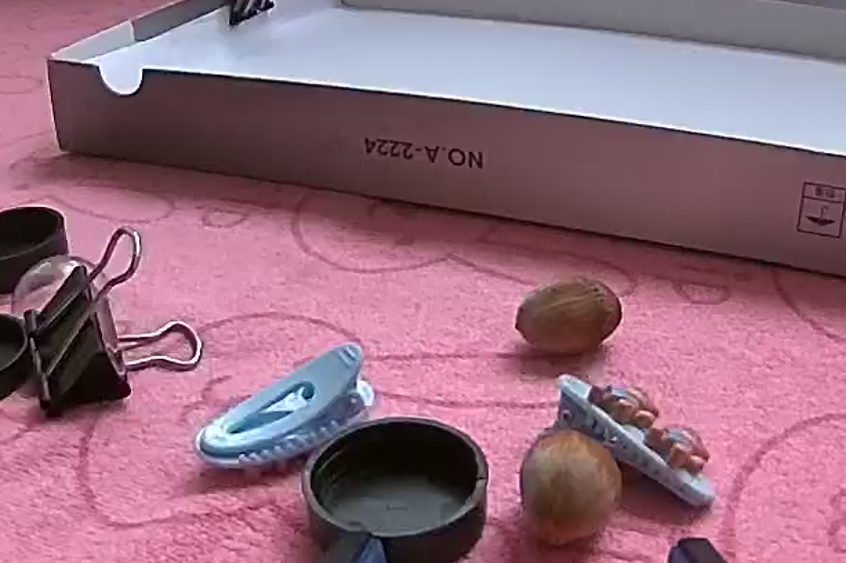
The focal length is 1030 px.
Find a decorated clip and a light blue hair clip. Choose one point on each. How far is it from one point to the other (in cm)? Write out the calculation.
Decorated clip: pixel (634, 449), depth ≈ 19.2 cm
Light blue hair clip: pixel (282, 422), depth ≈ 19.7 cm
Offset in the image plane ≈ 6.8 cm
Depth offset = 19.7 - 19.2 = 0.5 cm
Distance = sqrt(offset in the image plane^2 + depth offset^2) = sqrt(6.8^2 + 0.5^2) = 6.8 cm
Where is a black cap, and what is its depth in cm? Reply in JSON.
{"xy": [395, 490], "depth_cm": 18.9}
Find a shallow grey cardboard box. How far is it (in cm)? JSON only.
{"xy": [511, 153], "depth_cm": 28.4}
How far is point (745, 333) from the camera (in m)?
0.247
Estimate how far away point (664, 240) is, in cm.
28.3
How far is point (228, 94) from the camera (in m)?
0.304
